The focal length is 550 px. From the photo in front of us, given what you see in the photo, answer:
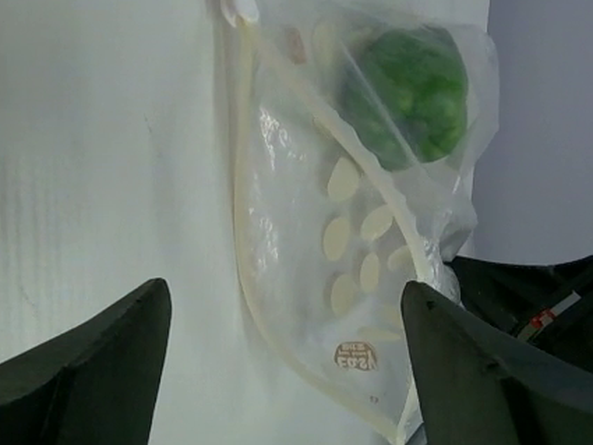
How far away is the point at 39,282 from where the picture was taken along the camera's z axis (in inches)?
6.93

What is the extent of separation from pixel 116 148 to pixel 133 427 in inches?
4.45

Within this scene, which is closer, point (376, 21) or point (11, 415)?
point (11, 415)

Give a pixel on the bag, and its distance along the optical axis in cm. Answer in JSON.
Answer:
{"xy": [295, 237], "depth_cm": 31.4}

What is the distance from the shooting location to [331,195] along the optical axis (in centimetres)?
34.5

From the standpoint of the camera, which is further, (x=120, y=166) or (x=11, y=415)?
(x=120, y=166)

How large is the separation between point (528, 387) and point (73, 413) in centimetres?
6.8

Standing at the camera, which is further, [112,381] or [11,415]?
[112,381]

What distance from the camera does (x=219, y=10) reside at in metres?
0.23

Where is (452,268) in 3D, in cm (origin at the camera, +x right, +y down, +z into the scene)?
(12.3, 3.6, 42.8)

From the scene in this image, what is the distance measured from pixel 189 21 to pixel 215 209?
81mm

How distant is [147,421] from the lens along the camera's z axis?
12.5 cm

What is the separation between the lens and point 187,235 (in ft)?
0.77

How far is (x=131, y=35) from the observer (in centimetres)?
19.6

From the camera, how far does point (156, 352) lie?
0.13 m

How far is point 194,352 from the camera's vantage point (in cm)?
24.9

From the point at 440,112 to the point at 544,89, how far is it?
16.19 inches

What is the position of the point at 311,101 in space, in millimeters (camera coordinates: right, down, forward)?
(8, -65, 293)
